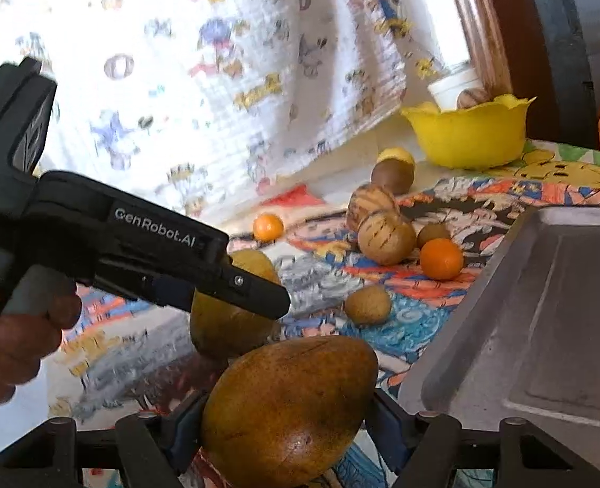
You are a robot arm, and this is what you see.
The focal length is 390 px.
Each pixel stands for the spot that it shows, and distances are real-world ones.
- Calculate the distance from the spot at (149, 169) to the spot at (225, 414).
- It comes to 382 millimetres.
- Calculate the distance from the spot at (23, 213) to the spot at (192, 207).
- It comes to 343 millimetres.
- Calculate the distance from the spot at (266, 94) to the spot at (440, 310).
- It comes to 358 millimetres.
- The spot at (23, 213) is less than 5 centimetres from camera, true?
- no
